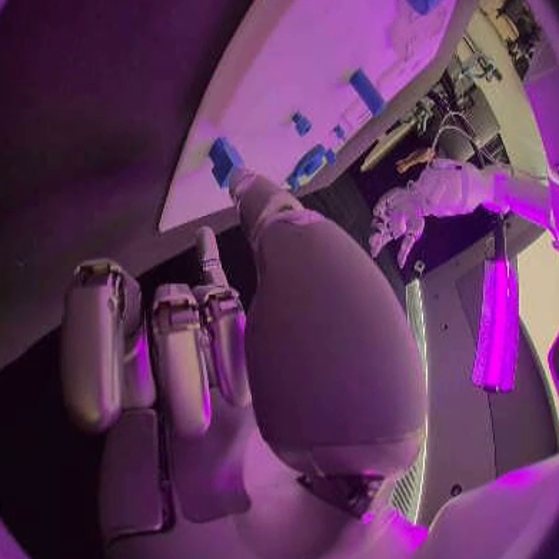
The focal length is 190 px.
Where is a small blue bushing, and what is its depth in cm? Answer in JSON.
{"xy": [223, 155], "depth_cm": 12.7}
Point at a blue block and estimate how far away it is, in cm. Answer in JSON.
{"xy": [360, 83], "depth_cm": 13.1}
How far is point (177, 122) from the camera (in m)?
0.101
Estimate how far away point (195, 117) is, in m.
0.105
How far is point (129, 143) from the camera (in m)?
0.087
